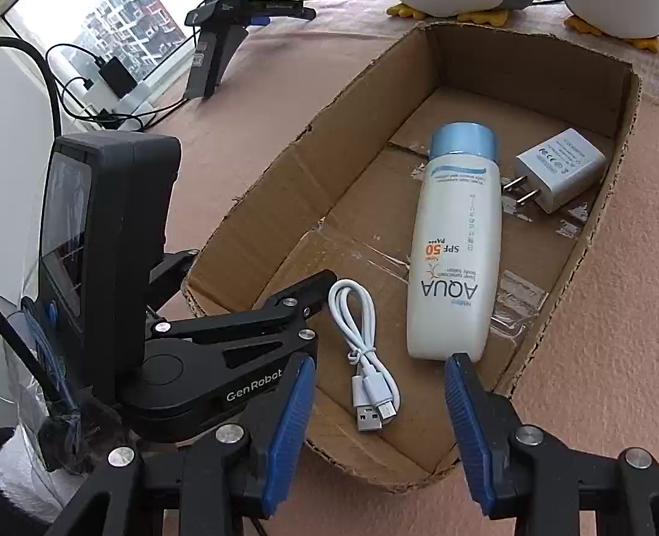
Q1. camera to point x=317, y=63 longer than camera to point x=619, y=337? Answer yes or no.
A1. Yes

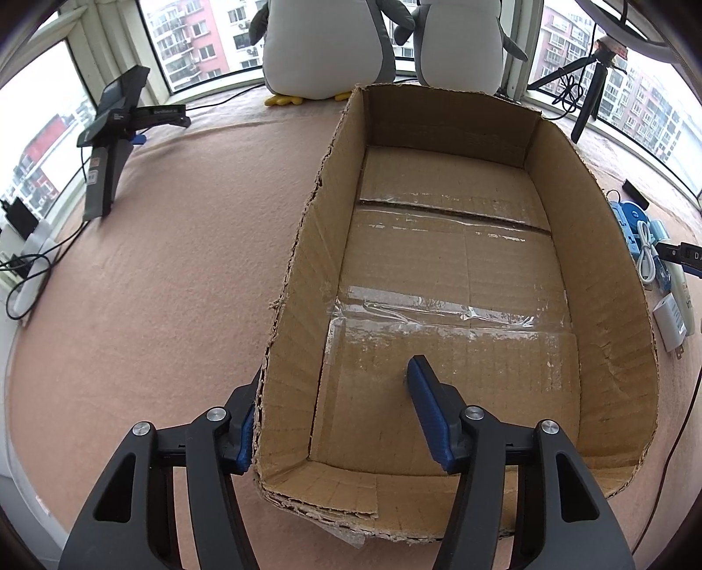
Q2. camera to point x=471, y=382 longer than camera to point x=186, y=208? Answer yes or no.
A2. No

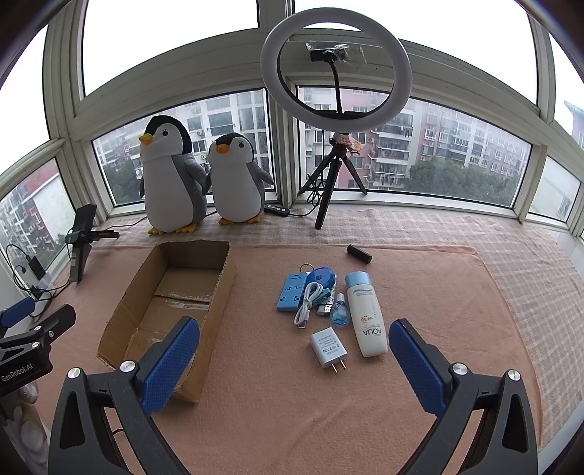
Q3. camera to point x=333, y=266 longer than camera to point x=322, y=381? Answer yes or no.
A3. Yes

